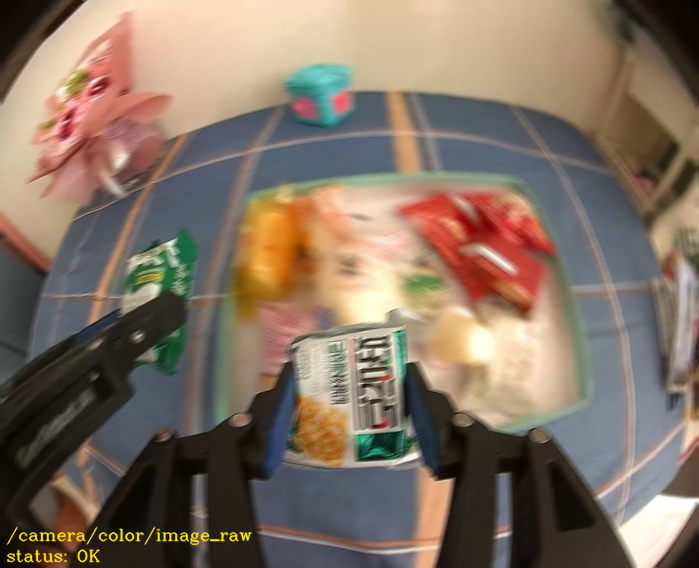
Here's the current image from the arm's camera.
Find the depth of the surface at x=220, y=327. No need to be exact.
~9 inches.
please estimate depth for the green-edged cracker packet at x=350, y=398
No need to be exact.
~4 inches.
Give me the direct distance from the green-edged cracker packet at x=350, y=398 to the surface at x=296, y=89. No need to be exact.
~15 inches.
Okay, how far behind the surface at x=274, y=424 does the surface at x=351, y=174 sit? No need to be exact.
~8 inches.
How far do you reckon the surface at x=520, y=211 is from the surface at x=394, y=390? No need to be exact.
~8 inches.
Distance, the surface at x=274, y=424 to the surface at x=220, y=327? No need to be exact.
~7 inches.
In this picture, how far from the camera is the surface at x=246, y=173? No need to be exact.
~12 inches.
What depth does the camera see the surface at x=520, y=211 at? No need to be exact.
~8 inches.
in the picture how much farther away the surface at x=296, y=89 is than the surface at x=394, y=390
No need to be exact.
~7 inches.
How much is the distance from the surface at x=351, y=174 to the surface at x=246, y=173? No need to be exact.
~5 inches.
